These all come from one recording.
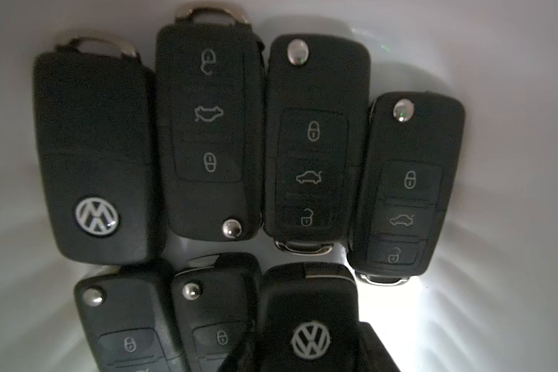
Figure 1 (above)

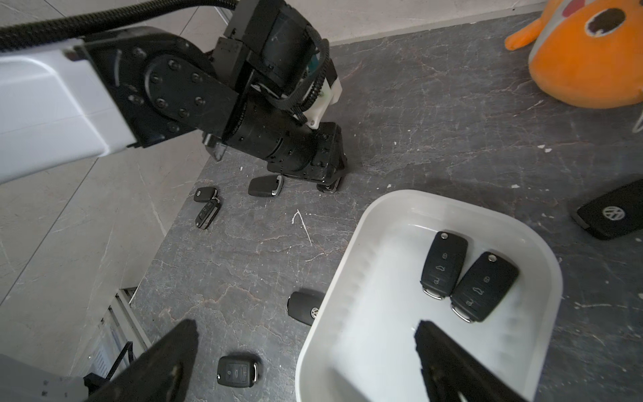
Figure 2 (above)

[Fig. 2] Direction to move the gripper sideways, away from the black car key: left.
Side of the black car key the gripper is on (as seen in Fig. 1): right
